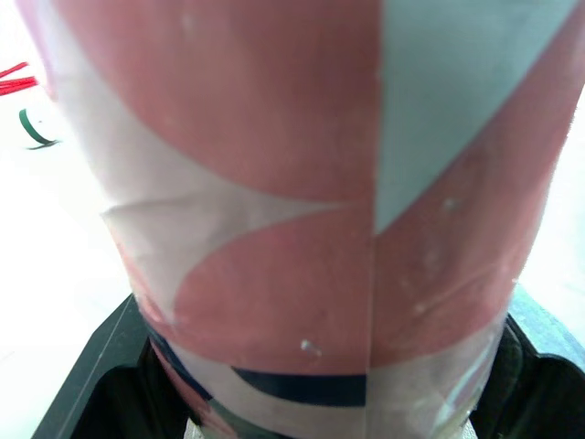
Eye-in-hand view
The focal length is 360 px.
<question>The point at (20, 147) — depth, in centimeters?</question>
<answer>21.0cm</answer>
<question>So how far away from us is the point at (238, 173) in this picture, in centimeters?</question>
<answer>4.5cm</answer>
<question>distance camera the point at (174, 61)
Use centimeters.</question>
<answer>4.1cm</answer>
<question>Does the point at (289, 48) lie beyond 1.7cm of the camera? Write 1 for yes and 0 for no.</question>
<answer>1</answer>
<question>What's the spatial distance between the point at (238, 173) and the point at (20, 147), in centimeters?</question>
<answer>22.9cm</answer>
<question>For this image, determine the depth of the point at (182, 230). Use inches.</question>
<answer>2.0in</answer>
